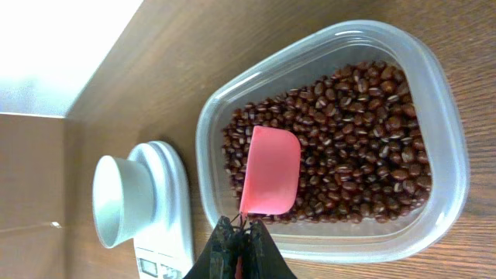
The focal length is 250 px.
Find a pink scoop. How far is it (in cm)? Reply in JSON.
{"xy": [273, 166], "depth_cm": 10.5}
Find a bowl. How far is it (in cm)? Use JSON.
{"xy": [353, 42], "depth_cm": 12.3}
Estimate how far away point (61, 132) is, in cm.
100.6
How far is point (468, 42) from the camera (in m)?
0.145
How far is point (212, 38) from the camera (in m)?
0.322
